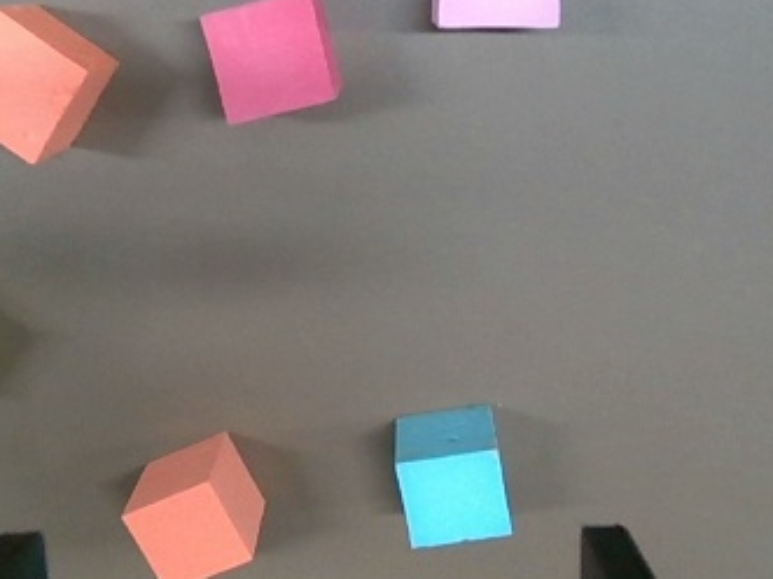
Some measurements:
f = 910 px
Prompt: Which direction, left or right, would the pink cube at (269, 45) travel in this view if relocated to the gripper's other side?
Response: right

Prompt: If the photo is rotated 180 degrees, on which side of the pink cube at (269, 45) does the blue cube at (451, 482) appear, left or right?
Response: left

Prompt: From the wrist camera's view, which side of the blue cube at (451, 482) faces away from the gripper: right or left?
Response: right

